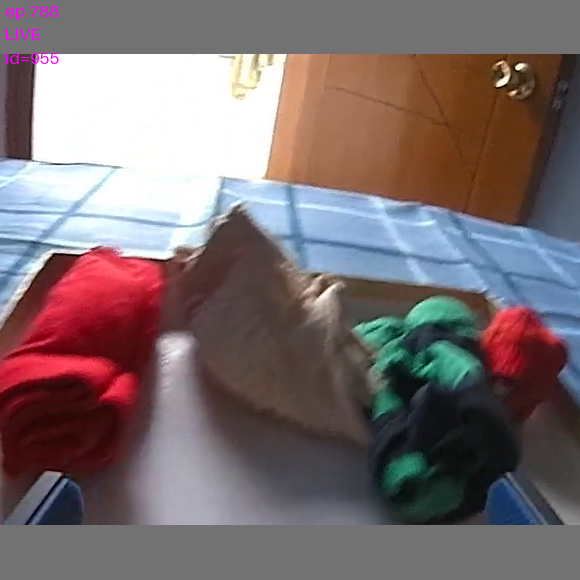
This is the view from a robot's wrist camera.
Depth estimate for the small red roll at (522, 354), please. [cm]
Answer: 22.7 centimetres.
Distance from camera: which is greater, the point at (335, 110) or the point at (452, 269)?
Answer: The point at (335, 110).
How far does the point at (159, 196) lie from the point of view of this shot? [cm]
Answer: 48.8 centimetres.
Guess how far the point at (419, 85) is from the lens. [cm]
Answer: 108.1 centimetres.
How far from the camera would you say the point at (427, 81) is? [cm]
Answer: 105.8 centimetres.
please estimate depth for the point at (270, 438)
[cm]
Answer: 22.7 centimetres.
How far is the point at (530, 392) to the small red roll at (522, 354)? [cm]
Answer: 2.0 centimetres.
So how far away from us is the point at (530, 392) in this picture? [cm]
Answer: 22.8 centimetres.
